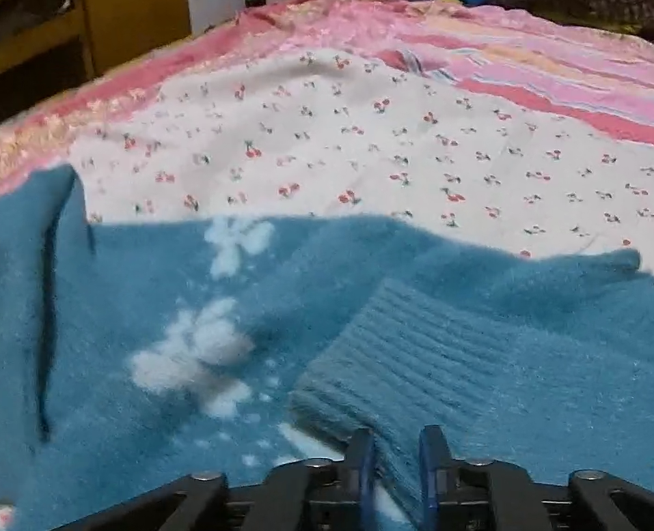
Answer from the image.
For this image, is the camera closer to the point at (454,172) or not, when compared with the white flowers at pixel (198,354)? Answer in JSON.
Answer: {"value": false}
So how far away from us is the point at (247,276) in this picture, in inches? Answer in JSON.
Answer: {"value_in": 9.7}
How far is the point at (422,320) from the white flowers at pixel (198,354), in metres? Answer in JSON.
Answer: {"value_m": 0.092}
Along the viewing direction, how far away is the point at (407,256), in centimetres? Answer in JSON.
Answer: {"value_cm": 23.8}
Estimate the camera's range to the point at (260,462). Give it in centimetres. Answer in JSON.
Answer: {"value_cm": 15.8}
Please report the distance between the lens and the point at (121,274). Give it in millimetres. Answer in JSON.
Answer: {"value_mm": 243}
